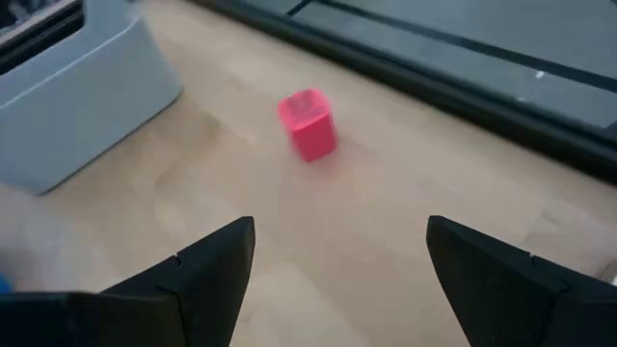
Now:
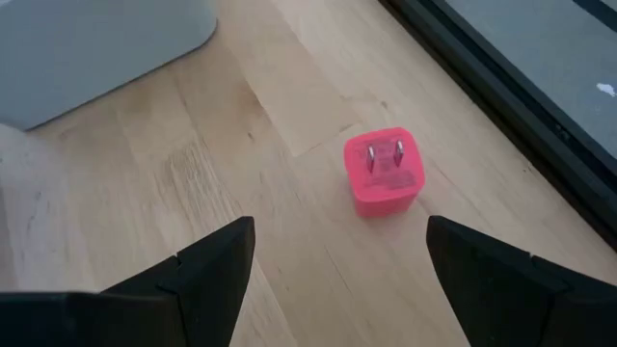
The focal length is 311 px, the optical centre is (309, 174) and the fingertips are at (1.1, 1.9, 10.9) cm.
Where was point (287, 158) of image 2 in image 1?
[247, 146]
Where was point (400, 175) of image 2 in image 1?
[316, 109]
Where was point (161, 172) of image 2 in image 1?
[159, 184]
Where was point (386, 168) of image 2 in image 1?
[306, 108]
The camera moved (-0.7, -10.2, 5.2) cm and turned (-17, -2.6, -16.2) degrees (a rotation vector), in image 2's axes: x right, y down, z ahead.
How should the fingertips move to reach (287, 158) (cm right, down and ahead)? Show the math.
In image 1: (247, 146)
Lens distortion: small
Corrected for the turn = (247, 146) rotated by (17, 2.6, 16.2) degrees = (282, 33)
Parallax in y = 33 - 158 = -125 px
Pixels from centre = 33 - 174 = -141 px
Depth = (focal length × move down - pixels from centre × move ahead) / parallax = (311 × (-10.2) - (-141) × 5.2) / (-125) = (-3172.2 - (-733.2)) / (-125) = -2439 / (-125) = 19.5 cm
Right of the camera = (x - centre x) × depth / focal length = (287 - 309) × 19.5 / 311 = -1.4 cm
Down from the camera = (y - centre y) × depth / focal length = (158 - 174) × 19.5 / 311 = -1.0 cm
From the fingertips = (right, down, depth) - fingertips = (-1.4, -1.0, 19.5) - (1.1, 1.9, 10.9) = (-2.5, -2.9, 8.6) cm
If I closed now, would that point be between the fingertips? no
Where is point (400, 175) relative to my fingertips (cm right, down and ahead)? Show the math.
In image 1: (316, 109)
Lens distortion: small
Corrected for the turn = (316, 109) rotated by (17, 2.6, 16.2) degrees = (366, 11)
Parallax in y = 11 - 175 = -164 px
Pixels from centre = 11 - 174 = -163 px
Depth = (focal length × move down - pixels from centre × move ahead) / parallax = (311 × (-10.2) - (-163) × 5.2) / (-164) = (-3172.2 - (-847.6)) / (-164) = -2324.6 / (-164) = 14.2 cm
Right of the camera = (x - centre x) × depth / focal length = (400 - 309) × 14.2 / 311 = 4.2 cm
Down from the camera = (y - centre y) × depth / focal length = (175 - 174) × 14.2 / 311 = 0.0 cm
From the fingertips = (right, down, depth) - fingertips = (4.2, 0.0, 14.2) - (1.1, 1.9, 10.9) = (3.1, -1.9, 3.3) cm
If I closed now, would that point be between the fingertips? no
